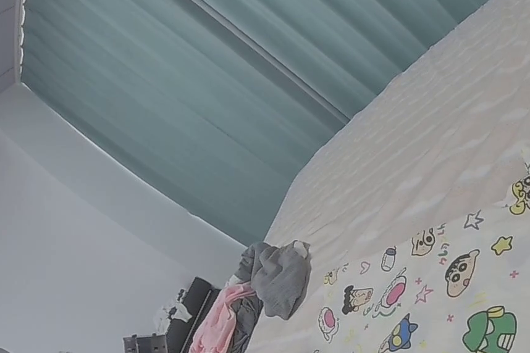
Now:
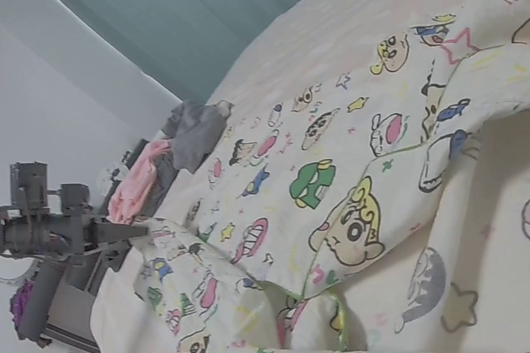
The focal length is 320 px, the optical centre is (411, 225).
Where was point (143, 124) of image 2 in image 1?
[196, 263]
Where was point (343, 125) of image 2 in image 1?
[500, 269]
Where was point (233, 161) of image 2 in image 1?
[347, 309]
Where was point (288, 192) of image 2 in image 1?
[461, 345]
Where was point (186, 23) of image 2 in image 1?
[228, 164]
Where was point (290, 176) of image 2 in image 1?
[453, 327]
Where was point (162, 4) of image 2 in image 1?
[203, 149]
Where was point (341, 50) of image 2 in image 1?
[440, 186]
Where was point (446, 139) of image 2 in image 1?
out of view
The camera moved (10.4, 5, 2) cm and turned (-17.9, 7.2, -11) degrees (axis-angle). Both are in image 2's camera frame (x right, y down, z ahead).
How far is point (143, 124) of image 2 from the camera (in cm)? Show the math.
Same point in image 1: (196, 263)
Lens distortion: too large to triangulate
Depth: about 193.9 cm
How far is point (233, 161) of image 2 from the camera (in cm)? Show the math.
Same point in image 1: (347, 309)
Lens distortion: too large to triangulate
Depth: about 43.0 cm
